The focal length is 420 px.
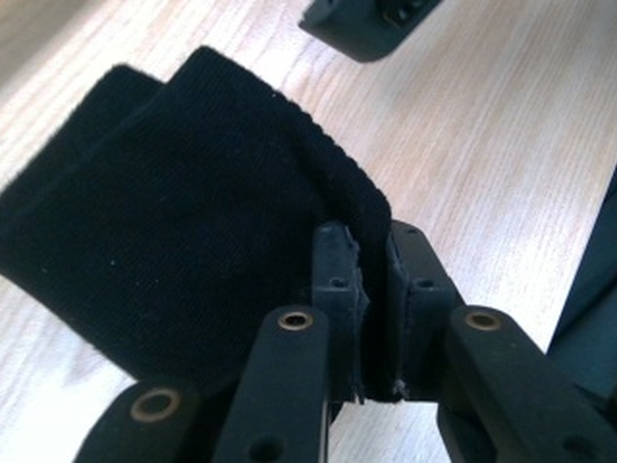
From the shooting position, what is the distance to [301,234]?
9.3cm

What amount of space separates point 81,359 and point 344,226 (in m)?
0.090

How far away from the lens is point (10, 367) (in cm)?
12.2

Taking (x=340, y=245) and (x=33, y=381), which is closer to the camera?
(x=340, y=245)

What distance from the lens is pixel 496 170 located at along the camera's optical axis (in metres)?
0.155

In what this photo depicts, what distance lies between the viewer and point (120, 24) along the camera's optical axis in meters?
0.149

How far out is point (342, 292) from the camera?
74 mm

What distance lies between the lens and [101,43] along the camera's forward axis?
0.480 feet

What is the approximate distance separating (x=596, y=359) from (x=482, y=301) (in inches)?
3.97

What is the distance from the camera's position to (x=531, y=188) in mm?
155

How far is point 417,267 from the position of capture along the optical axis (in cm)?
7.9

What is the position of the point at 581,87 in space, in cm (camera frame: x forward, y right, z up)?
(16.8, 11.3, 5.9)

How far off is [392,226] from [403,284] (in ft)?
0.071

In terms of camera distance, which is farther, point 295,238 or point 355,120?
point 355,120

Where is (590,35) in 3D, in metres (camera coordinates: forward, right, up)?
(0.175, 0.122, 0.084)

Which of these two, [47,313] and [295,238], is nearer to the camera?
[295,238]

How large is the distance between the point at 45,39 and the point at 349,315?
144mm

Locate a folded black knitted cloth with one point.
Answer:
(164, 222)
